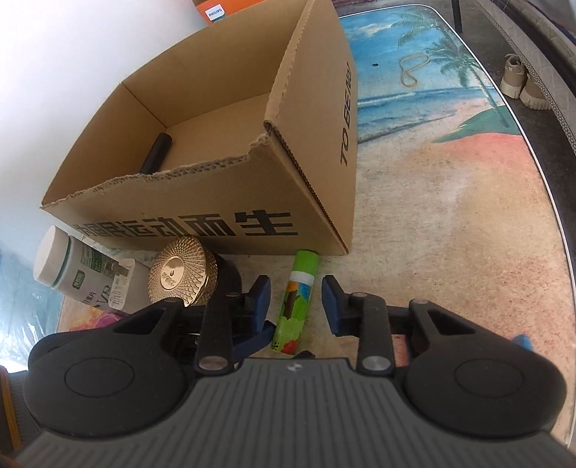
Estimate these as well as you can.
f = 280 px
pixel column 282, row 277 vs the cardboard box near column 216, row 197, which is further away
Answer 'None' if you can't see it. Answer: pixel column 282, row 277
Length of the straight line joining the black cylinder near column 157, row 153 and pixel column 379, row 290 in cm? Round it. Answer 'None' if you can't see it. Answer: 32 centimetres
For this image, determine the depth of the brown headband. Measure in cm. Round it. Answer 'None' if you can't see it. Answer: None
Are the camera and pixel column 147, row 297 separated by more than 10 centimetres? Answer: yes
What distance separates pixel column 350, row 24 from the camera in cm? Round it. Answer: 33 centimetres
